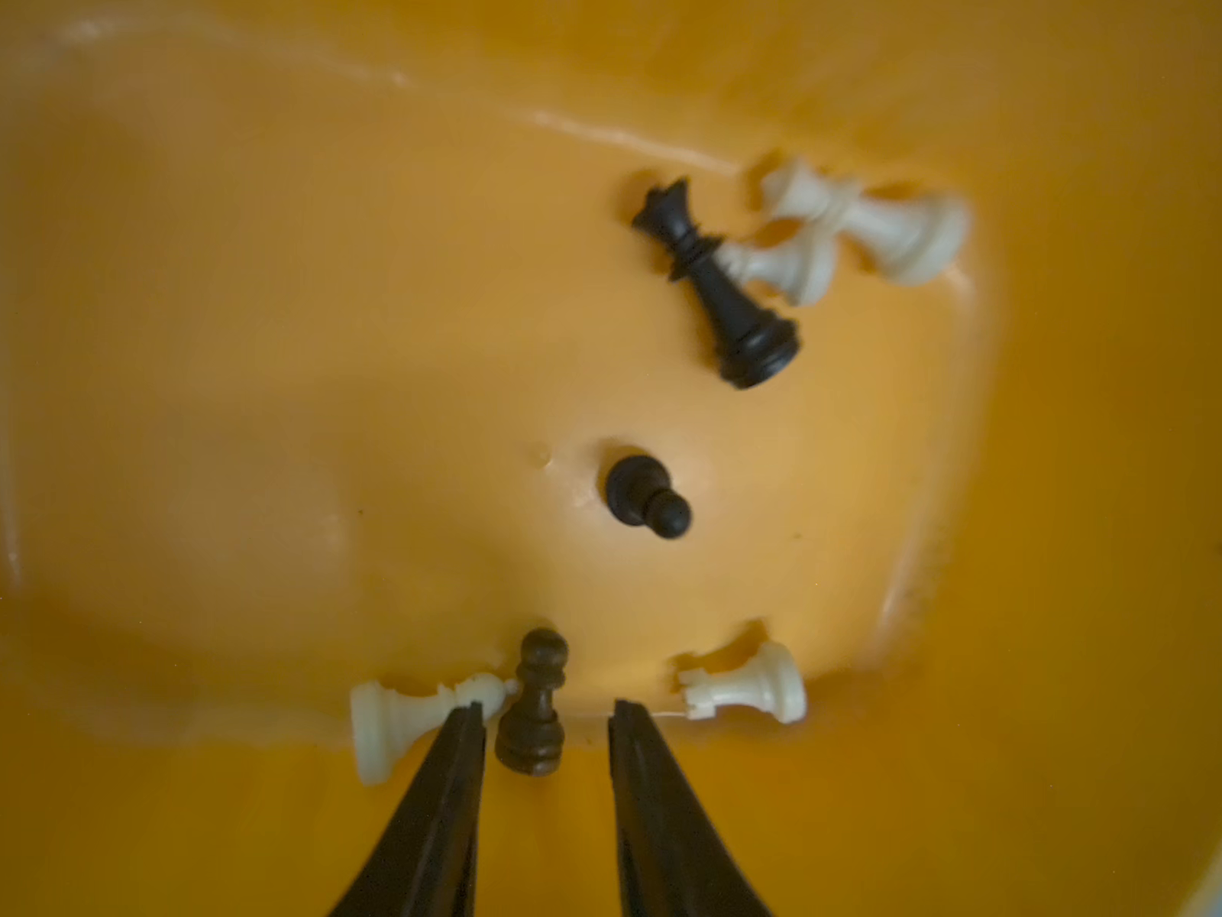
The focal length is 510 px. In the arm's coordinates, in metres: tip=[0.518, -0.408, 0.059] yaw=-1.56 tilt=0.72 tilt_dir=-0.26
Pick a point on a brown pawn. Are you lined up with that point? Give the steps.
Brown pawn: pixel (530, 730)
Going straight down, the gripper lands at: (523, 701)
Offset right in the image ≈ 0.002 m
Offset up in the image ≈ -0.007 m
Image right, in the arm's axes = (cos(yaw), sin(yaw)) = (cos(-1.56), sin(-1.56)) = (0.011, -1.000)
Image up, in the arm's axes = (-sin(yaw), cos(yaw)) = (1.000, 0.011)
Move = offset right · image right + offset up · image up = 0.002 · (0.011, -1.000) + (-0.007) · (1.000, 0.011) = (-0.007, -0.002) m
Target = tip + move = (0.518, -0.408) + (-0.007, -0.002) = (0.511, -0.410) m
Distance to move = √((-0.007)² + (-0.002)²) = 0.007 m
Lined up (within 0.02 m)? 0.007 < 0.02, so yes
